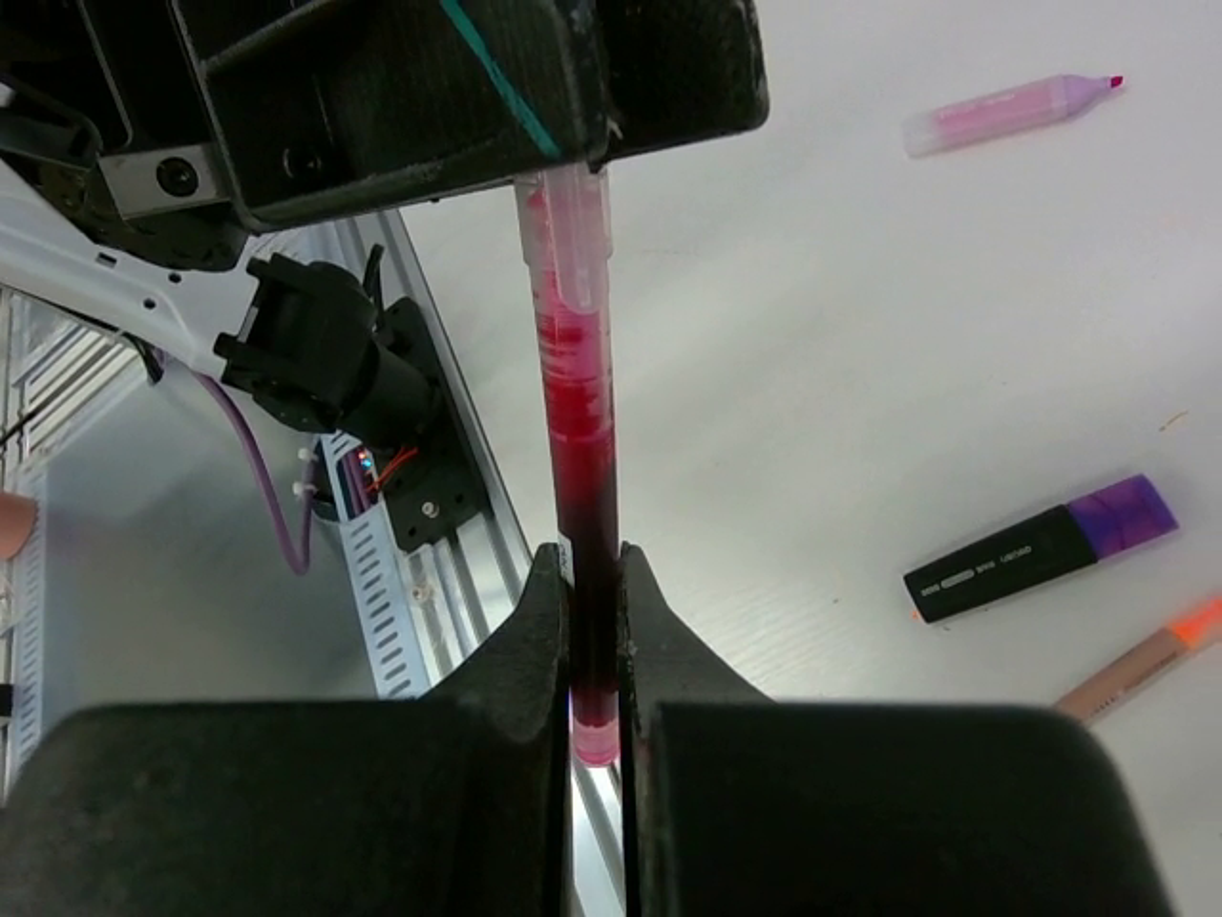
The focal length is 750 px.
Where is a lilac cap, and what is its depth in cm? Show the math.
Location: (1127, 514)
Endpoints: (1083, 531), (1161, 500)
Span in pixels = sqrt((1161 - 1083)**2 + (531 - 500)**2) = 84 px
True span ~ 3.2 cm
Distance from the camera = focal length * true span / span in pixels = 750 * 3.2 / 84 = 28.6 cm
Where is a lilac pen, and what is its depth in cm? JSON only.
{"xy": [1041, 104], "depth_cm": 38.4}
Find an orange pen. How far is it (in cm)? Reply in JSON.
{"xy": [1198, 629], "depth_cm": 28.2}
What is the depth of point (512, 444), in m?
0.483
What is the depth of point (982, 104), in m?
0.400
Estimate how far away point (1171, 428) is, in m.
0.315
